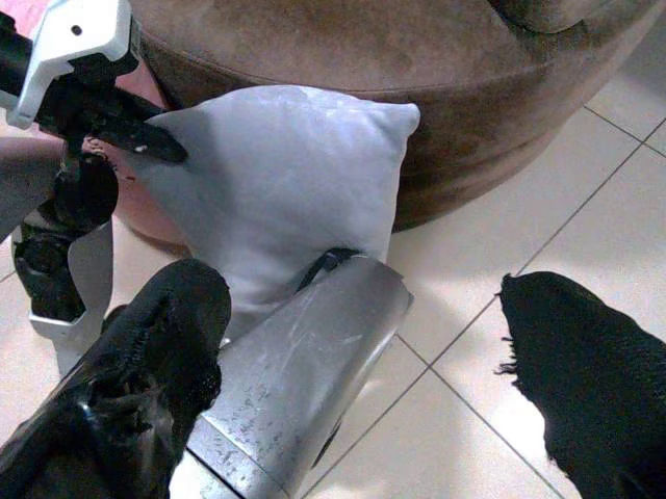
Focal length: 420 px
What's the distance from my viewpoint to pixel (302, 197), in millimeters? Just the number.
374
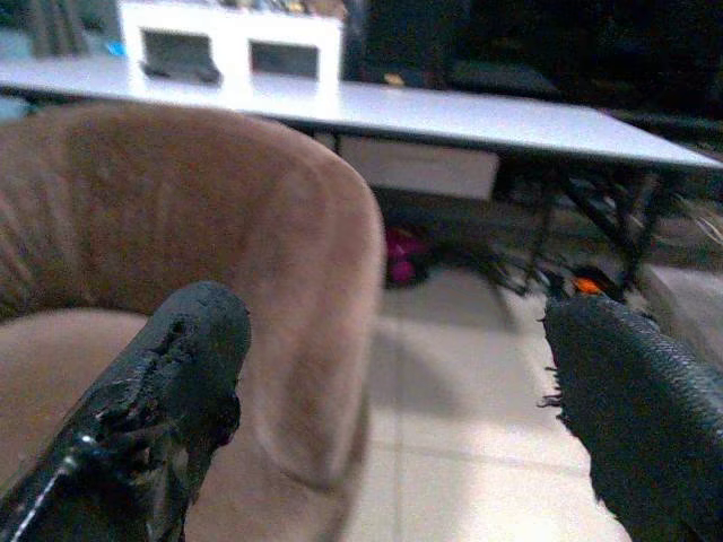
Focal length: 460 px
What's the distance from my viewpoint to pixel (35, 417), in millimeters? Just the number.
572
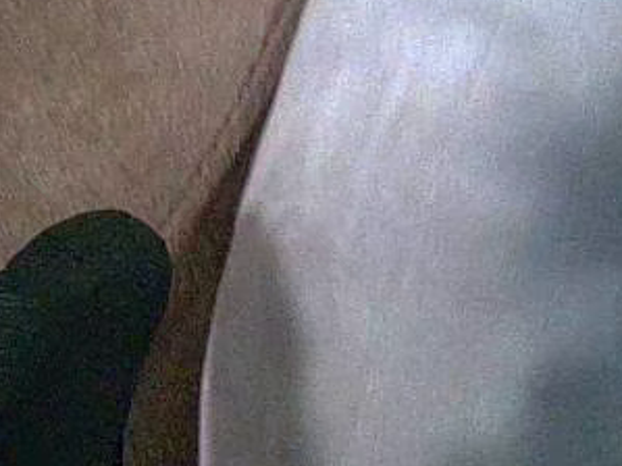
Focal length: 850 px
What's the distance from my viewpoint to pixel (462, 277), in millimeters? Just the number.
108
